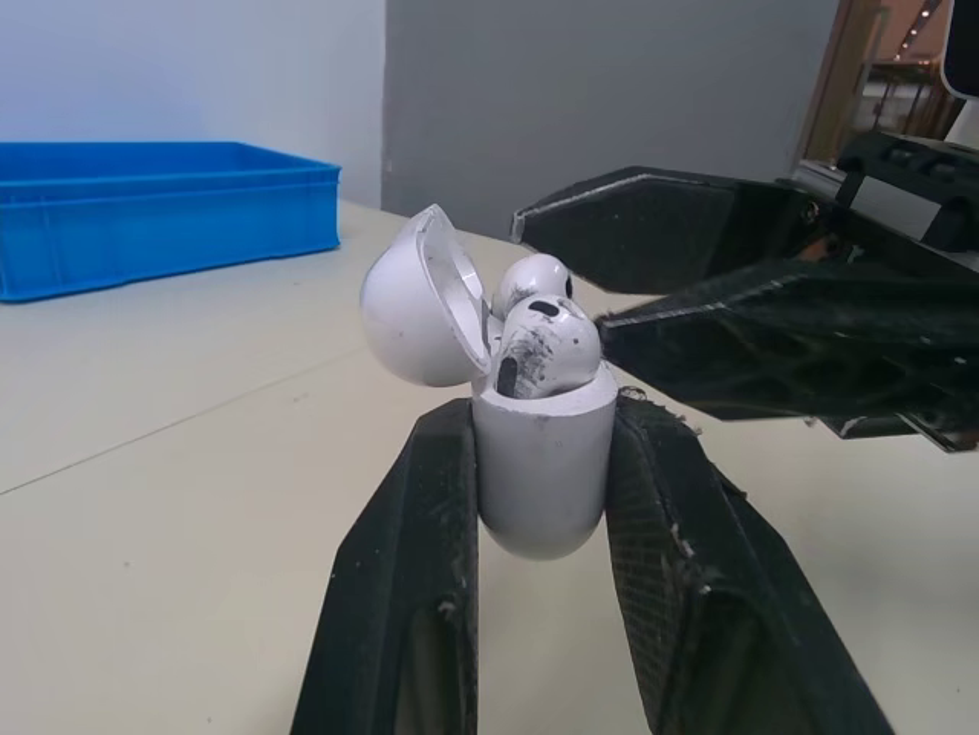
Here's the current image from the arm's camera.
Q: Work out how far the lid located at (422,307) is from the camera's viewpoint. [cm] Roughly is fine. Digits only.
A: 8
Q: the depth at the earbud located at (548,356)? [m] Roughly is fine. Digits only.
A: 0.08
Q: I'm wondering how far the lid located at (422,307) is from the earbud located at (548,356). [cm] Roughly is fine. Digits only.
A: 2
